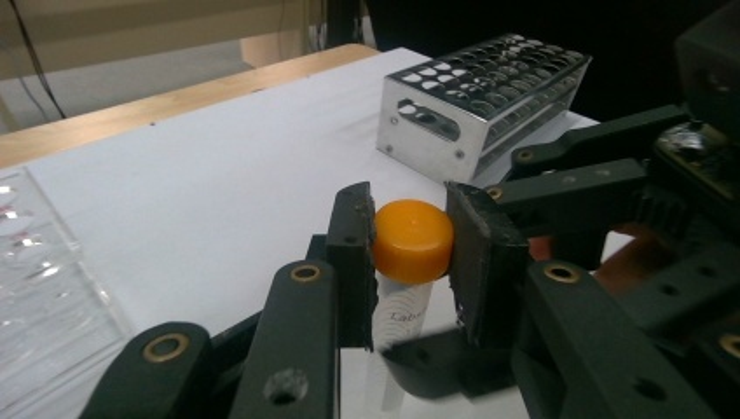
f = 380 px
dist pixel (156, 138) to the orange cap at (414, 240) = 34.4 cm.
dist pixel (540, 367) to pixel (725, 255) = 6.9 cm.
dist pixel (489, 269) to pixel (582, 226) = 7.3 cm.
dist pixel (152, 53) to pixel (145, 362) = 163.7 cm.
